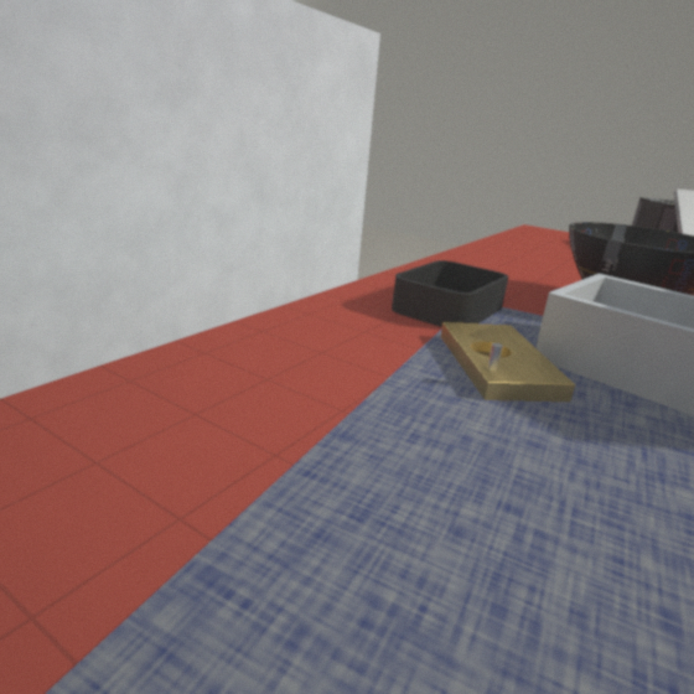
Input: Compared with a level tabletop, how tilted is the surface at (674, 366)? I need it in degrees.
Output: approximately 90°
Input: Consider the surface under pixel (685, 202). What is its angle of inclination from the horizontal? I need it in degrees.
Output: approximately 45°
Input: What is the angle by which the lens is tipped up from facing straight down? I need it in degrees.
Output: approximately 67°
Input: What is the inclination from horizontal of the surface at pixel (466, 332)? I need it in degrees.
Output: approximately 0°
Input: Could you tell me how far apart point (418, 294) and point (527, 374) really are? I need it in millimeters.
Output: approximately 121 mm
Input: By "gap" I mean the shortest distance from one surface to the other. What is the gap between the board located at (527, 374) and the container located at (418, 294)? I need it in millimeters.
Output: approximately 14 mm
